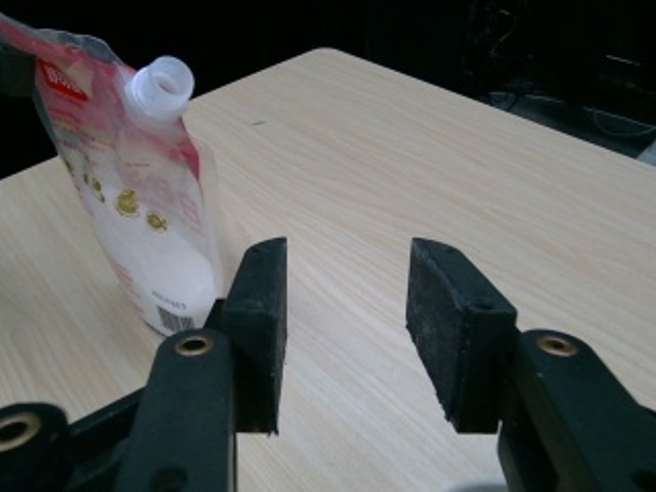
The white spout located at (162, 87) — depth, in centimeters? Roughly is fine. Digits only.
16
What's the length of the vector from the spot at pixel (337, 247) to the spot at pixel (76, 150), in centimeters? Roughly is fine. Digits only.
21
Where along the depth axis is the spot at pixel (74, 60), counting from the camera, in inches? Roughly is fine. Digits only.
8
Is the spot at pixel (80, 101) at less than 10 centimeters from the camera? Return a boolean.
False
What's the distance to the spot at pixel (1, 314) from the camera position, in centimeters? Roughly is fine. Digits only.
32
